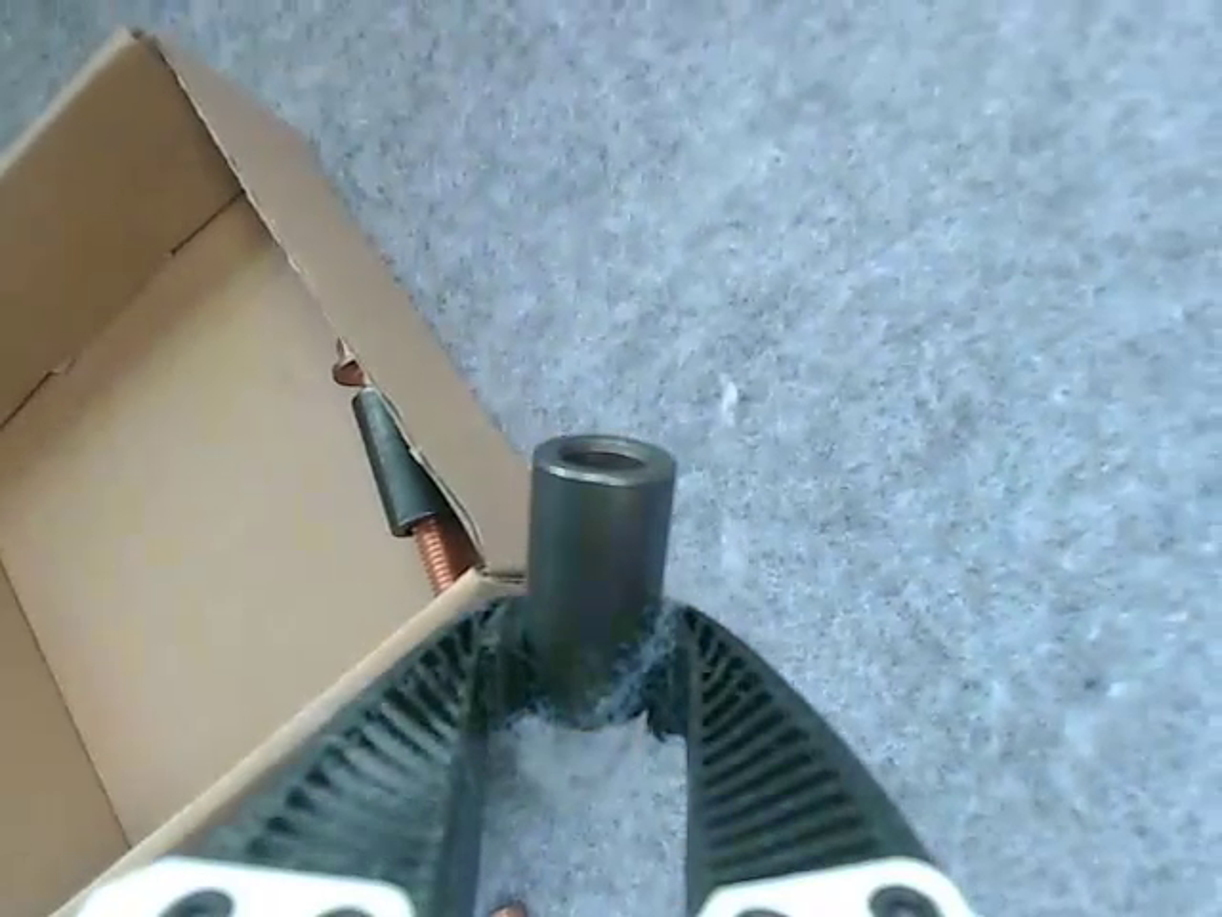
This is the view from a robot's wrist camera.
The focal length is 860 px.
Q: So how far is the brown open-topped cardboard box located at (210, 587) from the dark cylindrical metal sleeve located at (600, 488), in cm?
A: The vector from the brown open-topped cardboard box located at (210, 587) to the dark cylindrical metal sleeve located at (600, 488) has a length of 16.4 cm.
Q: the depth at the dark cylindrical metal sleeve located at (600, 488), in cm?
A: The camera is separated from the dark cylindrical metal sleeve located at (600, 488) by 10.3 cm.
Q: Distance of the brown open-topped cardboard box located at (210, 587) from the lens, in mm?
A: The estimated depth of the brown open-topped cardboard box located at (210, 587) from the camera is 224 mm.
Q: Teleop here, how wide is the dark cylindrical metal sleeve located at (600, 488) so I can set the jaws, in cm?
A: In reality, the dark cylindrical metal sleeve located at (600, 488) is 1.7 cm wide.
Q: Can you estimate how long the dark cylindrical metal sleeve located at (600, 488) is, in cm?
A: In the real world, the longest dimension of the dark cylindrical metal sleeve located at (600, 488) is about 3.8 cm.
